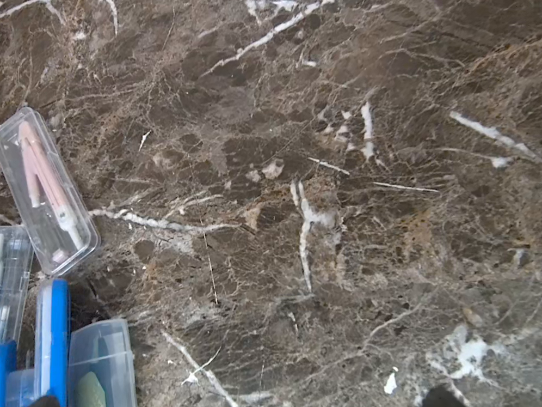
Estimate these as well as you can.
The overall length of the case seen at x=55, y=217 works out to 14 centimeters.
The width across the case seen at x=55, y=217 works out to 5 centimeters.
The case seen at x=55, y=217 is at a depth of 29 centimeters.
The depth of the marble seen at x=335, y=152 is 26 centimeters.
